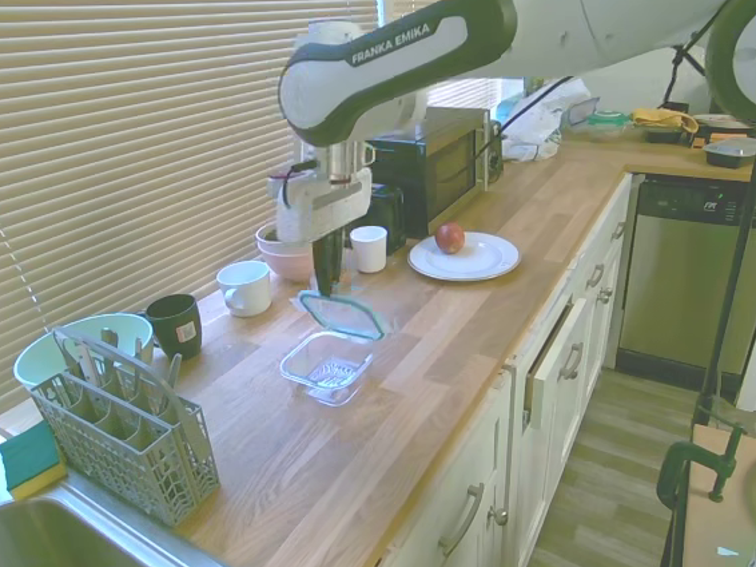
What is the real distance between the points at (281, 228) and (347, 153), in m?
0.127
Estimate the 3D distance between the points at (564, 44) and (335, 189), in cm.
35.7
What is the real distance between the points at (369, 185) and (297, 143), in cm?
14.6
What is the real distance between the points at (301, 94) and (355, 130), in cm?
6.6
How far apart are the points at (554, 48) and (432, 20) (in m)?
0.105
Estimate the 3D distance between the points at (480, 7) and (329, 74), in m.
0.156
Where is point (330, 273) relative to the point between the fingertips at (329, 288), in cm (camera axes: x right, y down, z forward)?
0.5, -2.2, -2.5
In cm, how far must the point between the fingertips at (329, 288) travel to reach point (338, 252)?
5.6
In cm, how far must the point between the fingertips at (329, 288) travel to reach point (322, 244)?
7.7
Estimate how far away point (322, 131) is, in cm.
53.4
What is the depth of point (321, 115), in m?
0.523
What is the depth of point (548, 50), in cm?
43.8
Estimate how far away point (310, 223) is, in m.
0.656
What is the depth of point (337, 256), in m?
0.753
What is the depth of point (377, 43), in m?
0.476
